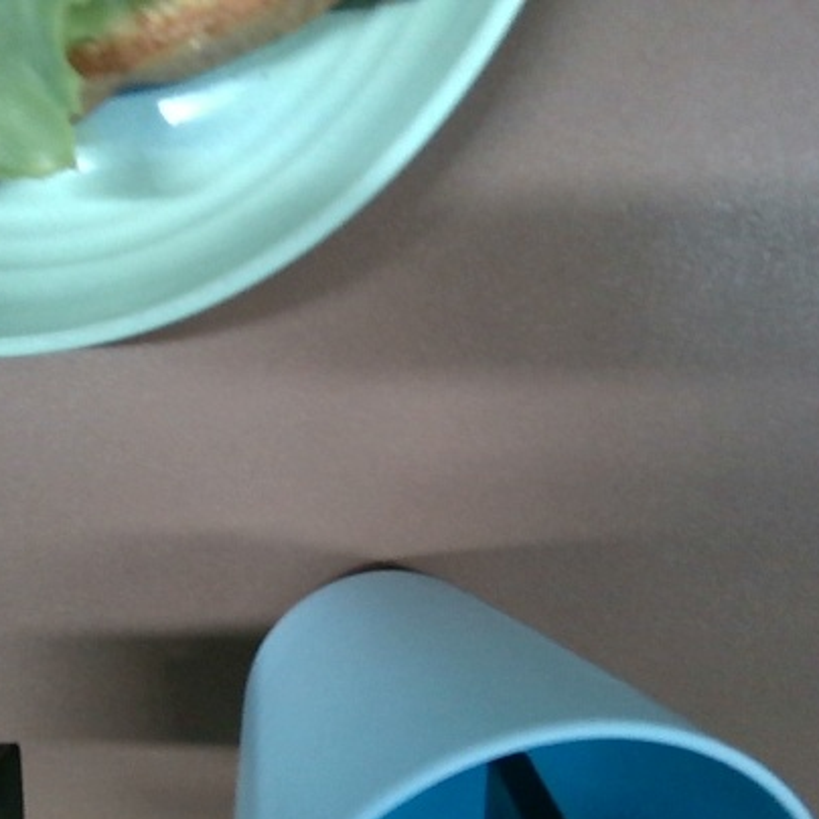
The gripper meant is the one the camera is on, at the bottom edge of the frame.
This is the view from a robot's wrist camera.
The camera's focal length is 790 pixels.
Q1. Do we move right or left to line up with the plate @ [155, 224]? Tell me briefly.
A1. Left, that's it.

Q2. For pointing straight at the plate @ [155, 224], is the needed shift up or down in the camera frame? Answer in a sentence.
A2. That's a move up.

